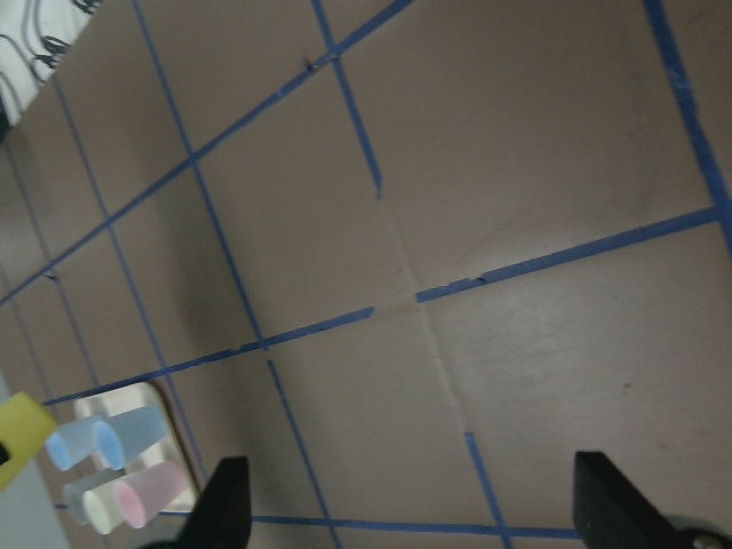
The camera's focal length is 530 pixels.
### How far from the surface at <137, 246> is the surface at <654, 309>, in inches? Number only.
25.9

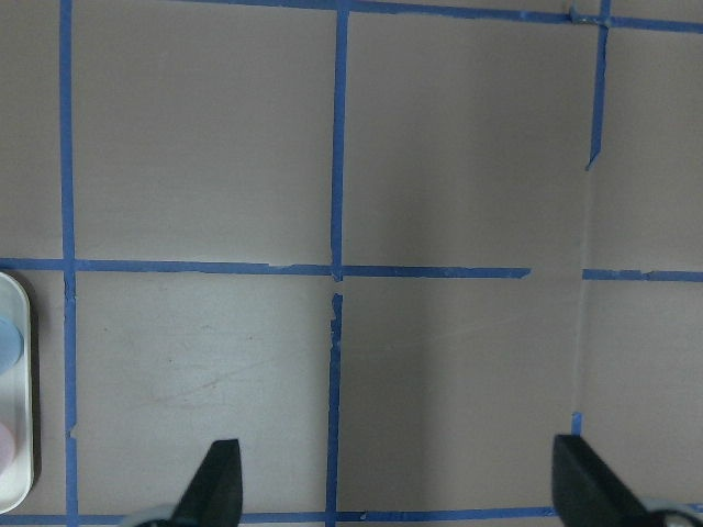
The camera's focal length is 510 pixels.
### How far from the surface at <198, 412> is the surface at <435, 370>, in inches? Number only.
9.0

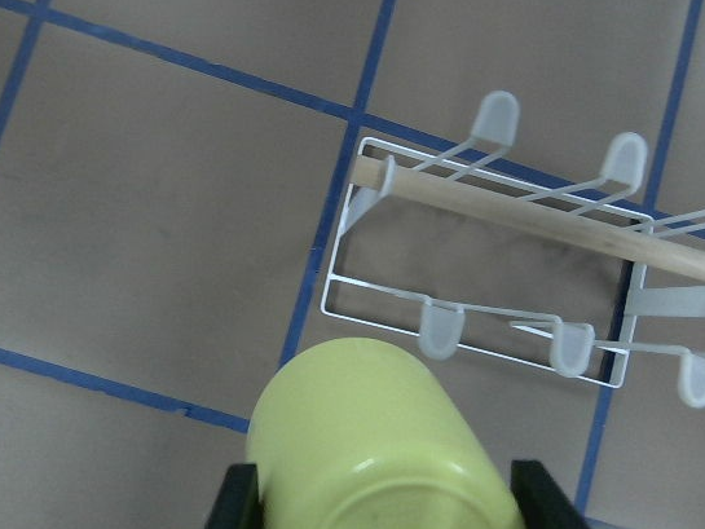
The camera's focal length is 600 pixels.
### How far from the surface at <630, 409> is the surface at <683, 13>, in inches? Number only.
12.4

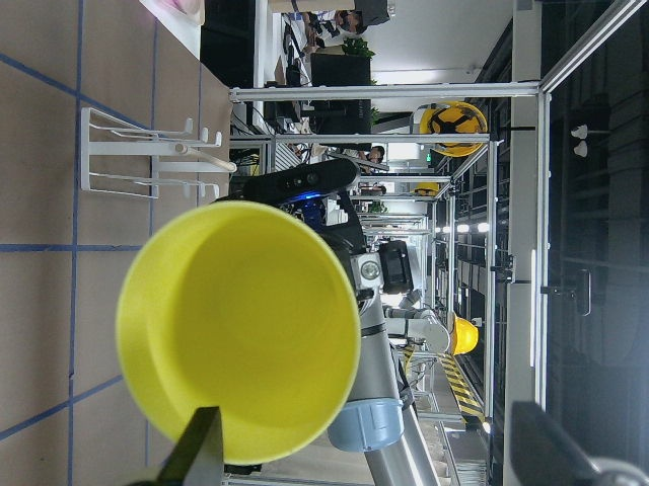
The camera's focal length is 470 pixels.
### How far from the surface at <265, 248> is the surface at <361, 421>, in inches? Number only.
11.3

